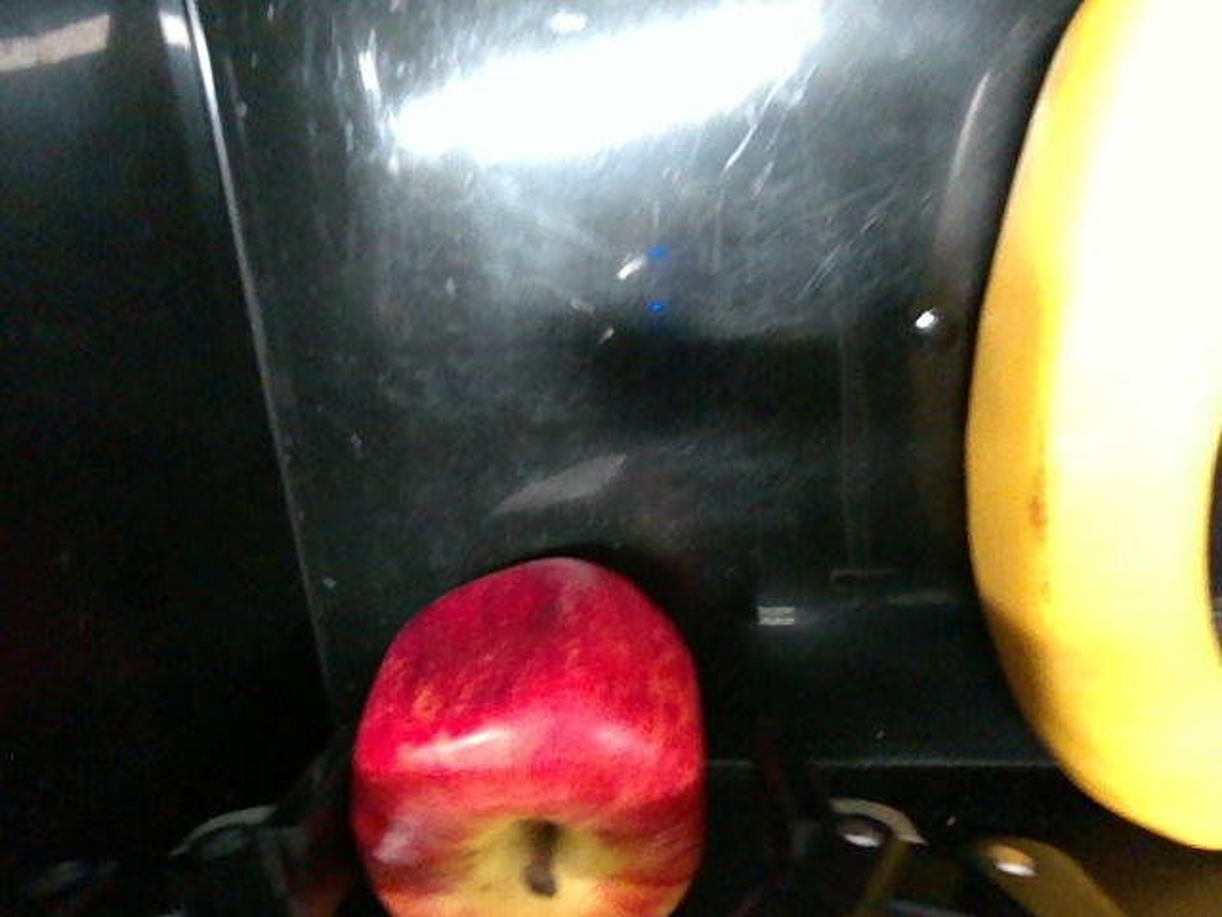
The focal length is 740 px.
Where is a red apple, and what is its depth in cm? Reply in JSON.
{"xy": [527, 736], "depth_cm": 12.2}
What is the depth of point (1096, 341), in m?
0.12
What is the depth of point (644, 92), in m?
0.14
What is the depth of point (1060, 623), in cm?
13.4
